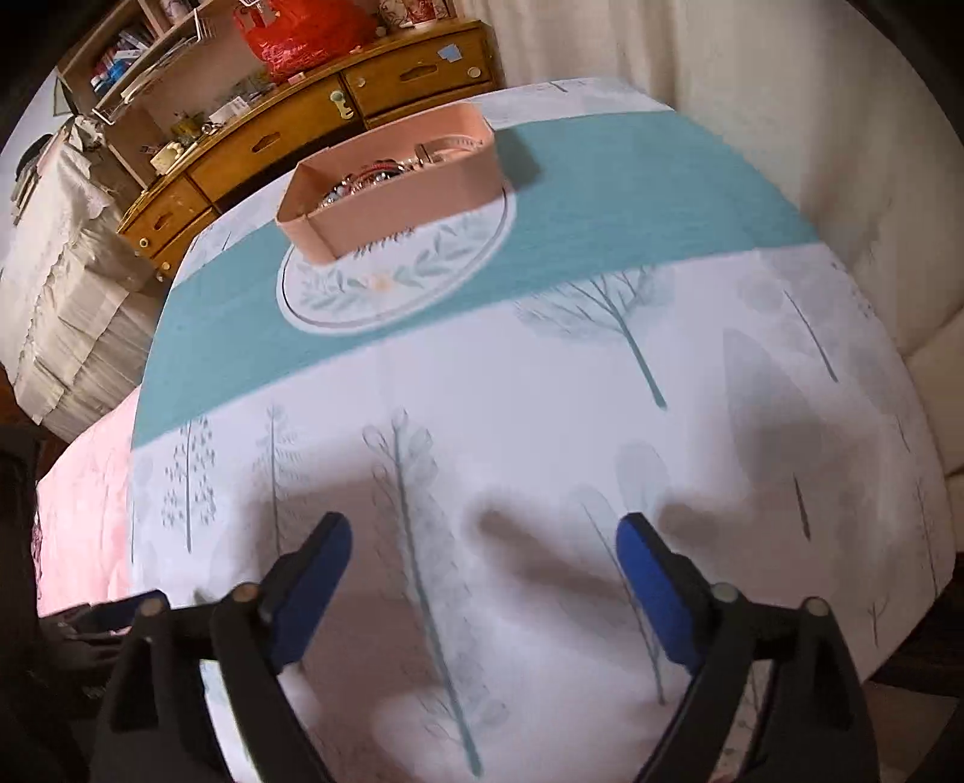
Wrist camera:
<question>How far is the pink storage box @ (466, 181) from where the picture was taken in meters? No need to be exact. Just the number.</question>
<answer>0.22</answer>
